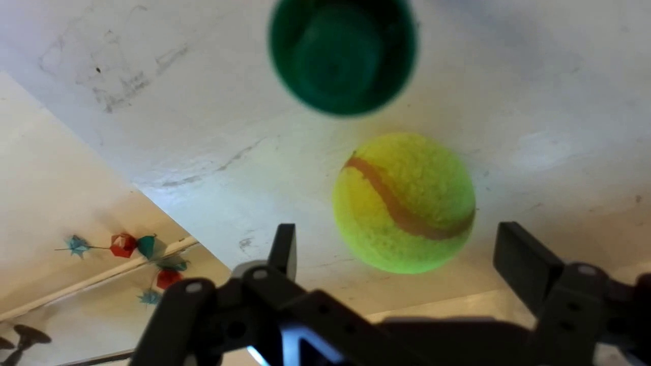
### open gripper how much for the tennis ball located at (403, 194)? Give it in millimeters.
Just about 57 millimeters.

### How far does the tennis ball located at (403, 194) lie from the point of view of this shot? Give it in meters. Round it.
Maybe 0.14 meters.

